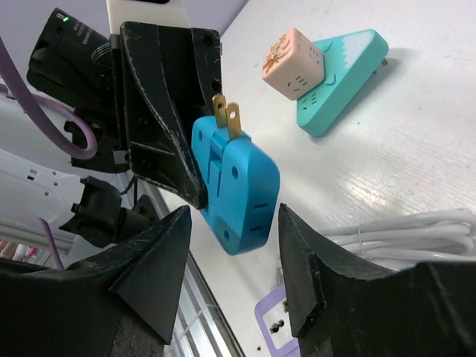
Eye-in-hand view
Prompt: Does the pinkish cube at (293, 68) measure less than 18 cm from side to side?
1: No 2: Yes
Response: 2

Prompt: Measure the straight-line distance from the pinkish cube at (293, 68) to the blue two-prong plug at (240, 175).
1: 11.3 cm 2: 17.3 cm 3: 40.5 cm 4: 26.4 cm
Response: 4

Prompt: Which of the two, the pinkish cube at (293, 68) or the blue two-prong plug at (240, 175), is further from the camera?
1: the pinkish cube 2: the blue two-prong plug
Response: 1

